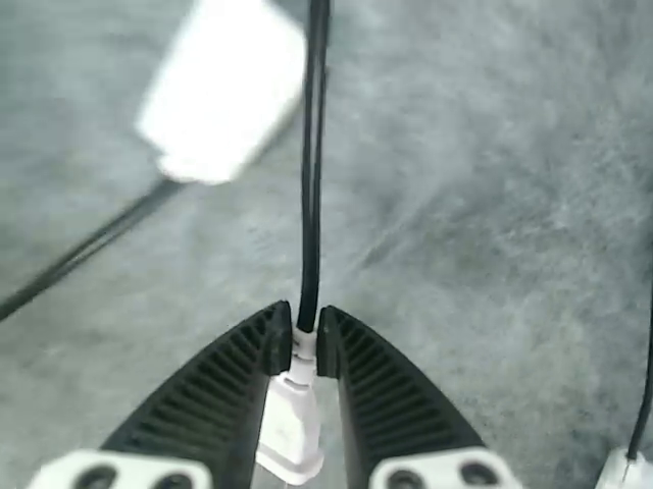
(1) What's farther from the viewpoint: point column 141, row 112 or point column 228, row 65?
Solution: point column 141, row 112
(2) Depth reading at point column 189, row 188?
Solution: 15 centimetres
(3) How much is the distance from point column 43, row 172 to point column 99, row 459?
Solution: 12 centimetres
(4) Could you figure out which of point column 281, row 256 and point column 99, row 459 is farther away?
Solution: point column 281, row 256
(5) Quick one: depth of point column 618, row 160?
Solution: 15 centimetres
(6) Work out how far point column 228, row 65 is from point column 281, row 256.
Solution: 7 centimetres
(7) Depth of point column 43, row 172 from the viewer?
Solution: 15 centimetres
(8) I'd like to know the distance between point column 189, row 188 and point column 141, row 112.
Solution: 3 centimetres
